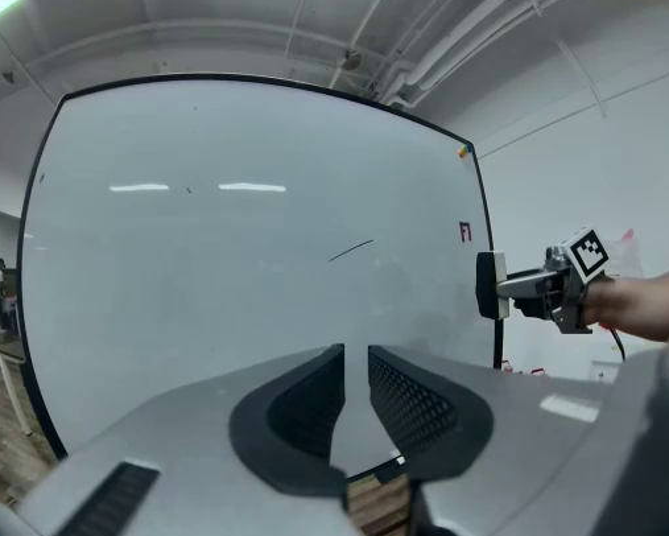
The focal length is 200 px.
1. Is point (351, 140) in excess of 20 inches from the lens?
no
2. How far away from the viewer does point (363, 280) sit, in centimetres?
37.2 centimetres
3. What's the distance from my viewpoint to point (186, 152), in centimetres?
27.1 centimetres
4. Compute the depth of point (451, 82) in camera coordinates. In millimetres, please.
1340 millimetres
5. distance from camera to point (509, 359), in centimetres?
111.8 centimetres
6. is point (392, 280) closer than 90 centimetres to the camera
yes
